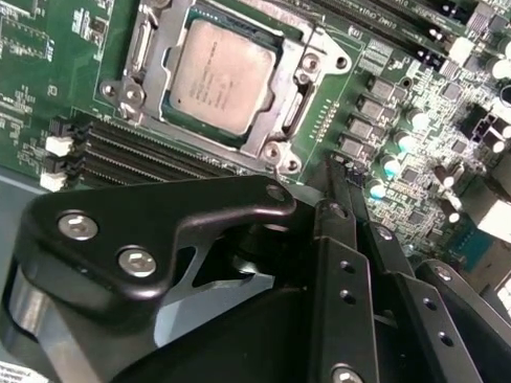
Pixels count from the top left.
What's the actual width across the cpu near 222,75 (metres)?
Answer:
approximately 0.039m
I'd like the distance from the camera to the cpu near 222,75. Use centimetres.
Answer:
approximately 18.4cm
